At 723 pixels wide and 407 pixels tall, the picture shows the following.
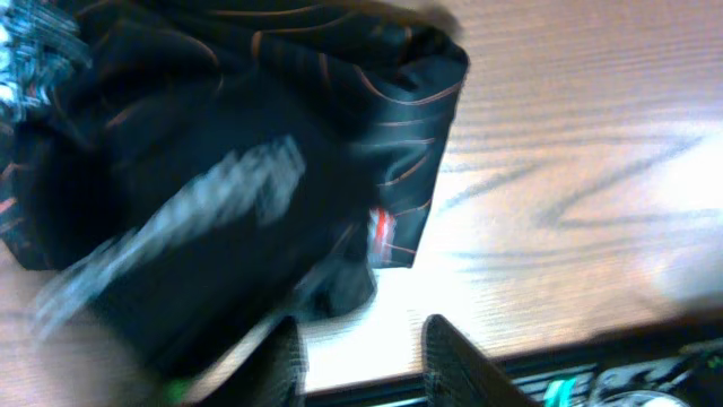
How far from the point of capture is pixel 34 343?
259 mm

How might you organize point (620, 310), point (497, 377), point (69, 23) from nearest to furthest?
point (497, 377)
point (69, 23)
point (620, 310)

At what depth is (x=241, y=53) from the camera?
0.17 metres

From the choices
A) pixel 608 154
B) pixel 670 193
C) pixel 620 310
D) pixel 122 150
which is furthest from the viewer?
pixel 620 310

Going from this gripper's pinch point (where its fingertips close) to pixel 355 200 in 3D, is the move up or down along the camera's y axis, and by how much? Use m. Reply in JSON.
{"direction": "up", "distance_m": 0.036}

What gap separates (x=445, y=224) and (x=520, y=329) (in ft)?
0.49

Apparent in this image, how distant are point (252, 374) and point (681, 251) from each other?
36.3 centimetres

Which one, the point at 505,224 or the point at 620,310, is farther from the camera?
the point at 620,310

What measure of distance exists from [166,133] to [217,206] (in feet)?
0.14

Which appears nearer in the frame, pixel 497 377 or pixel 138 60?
pixel 497 377

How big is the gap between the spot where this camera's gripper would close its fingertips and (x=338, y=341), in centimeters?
22.2

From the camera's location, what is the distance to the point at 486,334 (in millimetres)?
321

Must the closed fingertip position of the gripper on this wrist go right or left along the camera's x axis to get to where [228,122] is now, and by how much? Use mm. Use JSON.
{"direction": "left", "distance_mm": 66}

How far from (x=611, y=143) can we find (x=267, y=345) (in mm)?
246

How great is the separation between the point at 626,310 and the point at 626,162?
165mm

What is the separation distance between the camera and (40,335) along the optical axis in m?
0.26

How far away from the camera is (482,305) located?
300mm

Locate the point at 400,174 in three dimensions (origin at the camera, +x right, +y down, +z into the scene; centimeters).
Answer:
(2.0, -1.7, 20.7)

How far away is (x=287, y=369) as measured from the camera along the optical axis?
0.248ft

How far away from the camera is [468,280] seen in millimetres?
282

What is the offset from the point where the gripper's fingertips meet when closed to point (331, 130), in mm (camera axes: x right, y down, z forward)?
(-16, -72, 94)

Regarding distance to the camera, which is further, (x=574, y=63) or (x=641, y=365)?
(x=641, y=365)

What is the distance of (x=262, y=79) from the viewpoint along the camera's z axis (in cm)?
17.7

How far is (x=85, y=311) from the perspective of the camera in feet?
0.82

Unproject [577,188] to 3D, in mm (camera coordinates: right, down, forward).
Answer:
(145, -11, 248)

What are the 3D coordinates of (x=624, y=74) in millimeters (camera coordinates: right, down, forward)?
(149, -75, 208)

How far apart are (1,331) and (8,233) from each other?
11.5 centimetres
